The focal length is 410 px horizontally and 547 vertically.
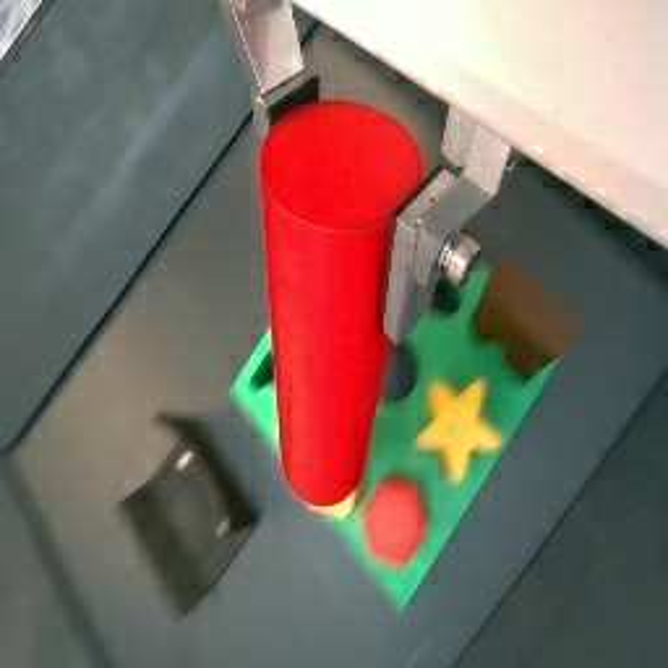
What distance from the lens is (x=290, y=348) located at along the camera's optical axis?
0.490ft

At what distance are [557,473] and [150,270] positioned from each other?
50.1 cm

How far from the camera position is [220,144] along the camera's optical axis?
522 millimetres

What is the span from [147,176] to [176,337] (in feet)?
0.510

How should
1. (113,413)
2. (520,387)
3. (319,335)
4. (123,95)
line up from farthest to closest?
(113,413), (123,95), (520,387), (319,335)

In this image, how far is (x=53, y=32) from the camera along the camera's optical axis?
444mm

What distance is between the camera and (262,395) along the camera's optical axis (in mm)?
418

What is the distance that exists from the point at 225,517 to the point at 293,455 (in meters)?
0.219

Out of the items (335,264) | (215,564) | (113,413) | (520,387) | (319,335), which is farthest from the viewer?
(113,413)

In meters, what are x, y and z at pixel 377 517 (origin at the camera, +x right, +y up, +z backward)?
(0.040, -0.111, -0.325)

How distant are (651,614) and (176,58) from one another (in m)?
0.614

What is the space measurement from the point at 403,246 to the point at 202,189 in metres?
0.475

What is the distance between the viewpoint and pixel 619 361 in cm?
39.1

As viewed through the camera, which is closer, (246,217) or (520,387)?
(520,387)

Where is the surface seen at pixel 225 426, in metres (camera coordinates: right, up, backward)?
(-0.118, -0.081, -0.475)

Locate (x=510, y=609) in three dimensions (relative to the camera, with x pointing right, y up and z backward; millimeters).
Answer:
(169, -190, -371)

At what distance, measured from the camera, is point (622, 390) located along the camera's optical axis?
0.387 metres

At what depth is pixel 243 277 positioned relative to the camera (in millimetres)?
497

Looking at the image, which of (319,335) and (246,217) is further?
(246,217)

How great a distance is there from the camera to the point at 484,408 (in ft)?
1.203

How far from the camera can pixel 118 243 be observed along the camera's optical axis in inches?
20.13

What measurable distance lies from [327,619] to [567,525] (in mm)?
243

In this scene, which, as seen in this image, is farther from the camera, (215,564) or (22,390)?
(22,390)
